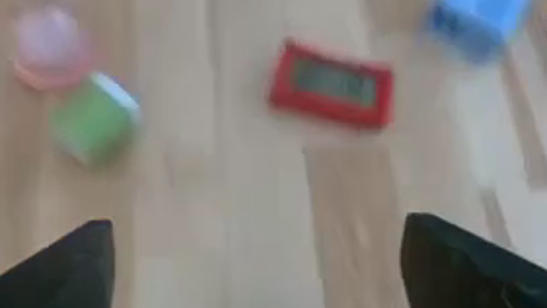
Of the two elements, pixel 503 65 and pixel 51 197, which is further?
pixel 503 65

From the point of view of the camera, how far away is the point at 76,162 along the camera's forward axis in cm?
30.5

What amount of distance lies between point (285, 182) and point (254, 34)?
0.092 m

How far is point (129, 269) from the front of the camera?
0.941 ft

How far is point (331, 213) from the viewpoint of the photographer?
1.043ft

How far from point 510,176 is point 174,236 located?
0.591ft

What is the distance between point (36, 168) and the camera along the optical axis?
0.983ft

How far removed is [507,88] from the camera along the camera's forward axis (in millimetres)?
371

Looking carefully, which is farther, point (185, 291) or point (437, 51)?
point (437, 51)

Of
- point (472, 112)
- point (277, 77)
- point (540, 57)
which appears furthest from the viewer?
point (540, 57)

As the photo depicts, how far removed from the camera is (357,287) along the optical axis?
30.3 cm

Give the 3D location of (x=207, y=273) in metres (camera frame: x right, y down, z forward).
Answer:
(-0.031, 0.055, 0.293)

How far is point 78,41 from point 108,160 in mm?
63

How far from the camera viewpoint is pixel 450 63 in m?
0.373

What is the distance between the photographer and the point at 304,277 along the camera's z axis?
0.301 meters

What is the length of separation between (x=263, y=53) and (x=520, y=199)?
155 mm

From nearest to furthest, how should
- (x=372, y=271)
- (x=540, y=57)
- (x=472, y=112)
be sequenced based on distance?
(x=372, y=271)
(x=472, y=112)
(x=540, y=57)

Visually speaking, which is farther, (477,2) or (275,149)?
(477,2)

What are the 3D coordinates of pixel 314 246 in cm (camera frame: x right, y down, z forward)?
(1.9, 4.4, 30.8)

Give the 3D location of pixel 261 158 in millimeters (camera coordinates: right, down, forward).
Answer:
(-7, 2, 324)

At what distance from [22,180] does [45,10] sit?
0.082 metres

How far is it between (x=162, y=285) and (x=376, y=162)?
0.127 meters

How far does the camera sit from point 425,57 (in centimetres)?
37.2
